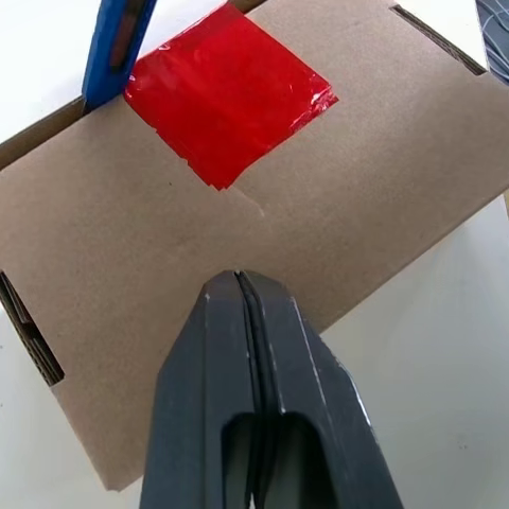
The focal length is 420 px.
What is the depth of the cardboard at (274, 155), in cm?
12.0
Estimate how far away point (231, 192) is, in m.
0.11
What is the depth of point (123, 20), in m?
0.10
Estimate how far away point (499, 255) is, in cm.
16.3
